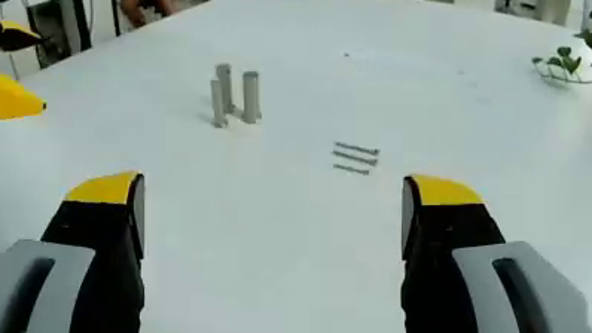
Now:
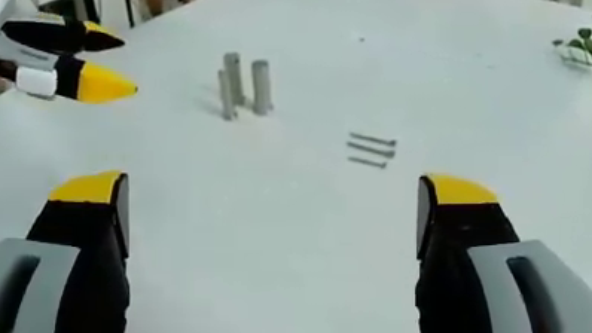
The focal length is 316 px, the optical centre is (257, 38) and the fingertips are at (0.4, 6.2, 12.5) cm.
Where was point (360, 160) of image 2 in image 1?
[345, 168]
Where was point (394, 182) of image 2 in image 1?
[377, 189]
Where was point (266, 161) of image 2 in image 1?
[257, 167]
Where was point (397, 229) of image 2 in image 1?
[381, 232]
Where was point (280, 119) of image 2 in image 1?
[268, 128]
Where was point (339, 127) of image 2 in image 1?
[326, 136]
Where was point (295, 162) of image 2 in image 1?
[283, 169]
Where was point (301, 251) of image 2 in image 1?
[291, 252]
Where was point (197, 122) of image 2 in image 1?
[189, 129]
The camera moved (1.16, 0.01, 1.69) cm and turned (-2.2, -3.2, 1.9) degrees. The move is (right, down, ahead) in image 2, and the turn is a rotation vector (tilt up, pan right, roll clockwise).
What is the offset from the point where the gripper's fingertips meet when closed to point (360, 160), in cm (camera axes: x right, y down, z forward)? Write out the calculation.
Match in image 1: (345, 168)
Lens distortion: too large to triangulate
Estimated depth ≈ 28.1 cm
Right of the camera ≈ 10.1 cm
Down from the camera ≈ 12.0 cm
From the fingertips = (right, down, depth) - fingertips = (10.1, 12.0, 28.1) - (0.4, 6.2, 12.5) = (9.7, 5.8, 15.6) cm
Between the fingers? no
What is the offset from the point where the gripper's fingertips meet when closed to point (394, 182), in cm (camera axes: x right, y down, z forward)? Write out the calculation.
Match in image 1: (377, 189)
Lens distortion: too large to triangulate
Estimated depth ≈ 25.0 cm
Right of the camera ≈ 12.6 cm
Down from the camera ≈ 13.2 cm
From the fingertips = (right, down, depth) - fingertips = (12.6, 13.2, 25.0) - (0.4, 6.2, 12.5) = (12.2, 7.0, 12.5) cm
Between the fingers? no
